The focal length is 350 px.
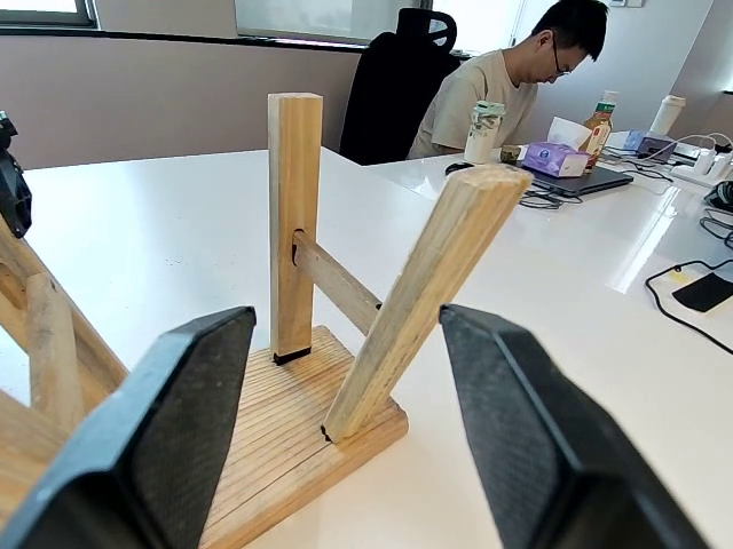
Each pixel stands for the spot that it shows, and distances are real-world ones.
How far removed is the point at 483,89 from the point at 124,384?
49.93 inches

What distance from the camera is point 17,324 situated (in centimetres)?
18.9

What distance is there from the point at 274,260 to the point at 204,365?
18.0cm

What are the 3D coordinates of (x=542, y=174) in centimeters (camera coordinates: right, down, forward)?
(43.3, -28.5, 83.2)

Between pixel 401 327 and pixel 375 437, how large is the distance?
135 mm

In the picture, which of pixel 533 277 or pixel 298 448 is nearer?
pixel 298 448

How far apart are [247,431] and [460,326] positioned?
0.683ft

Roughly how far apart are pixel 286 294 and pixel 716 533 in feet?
1.129

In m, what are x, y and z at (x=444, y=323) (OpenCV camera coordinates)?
(0.024, 0.008, 0.099)

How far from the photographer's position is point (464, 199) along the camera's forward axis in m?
0.109

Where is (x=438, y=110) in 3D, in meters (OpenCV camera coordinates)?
(0.249, -0.593, 1.127)

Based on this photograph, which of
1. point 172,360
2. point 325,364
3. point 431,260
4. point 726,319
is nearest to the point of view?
point 172,360

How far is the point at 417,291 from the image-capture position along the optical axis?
0.132m

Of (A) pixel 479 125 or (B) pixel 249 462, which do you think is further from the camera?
(A) pixel 479 125

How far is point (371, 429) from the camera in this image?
0.251m

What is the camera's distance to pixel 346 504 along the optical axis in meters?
0.227

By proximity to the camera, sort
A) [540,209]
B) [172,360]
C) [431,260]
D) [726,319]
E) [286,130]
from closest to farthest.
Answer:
[172,360] < [431,260] < [286,130] < [726,319] < [540,209]

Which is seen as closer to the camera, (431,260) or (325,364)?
(431,260)

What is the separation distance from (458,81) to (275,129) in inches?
43.02

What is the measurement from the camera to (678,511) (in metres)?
0.044

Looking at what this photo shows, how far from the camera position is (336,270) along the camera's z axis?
20.8 centimetres

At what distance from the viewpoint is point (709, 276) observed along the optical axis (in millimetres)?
502

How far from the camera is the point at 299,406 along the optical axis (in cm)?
26.2
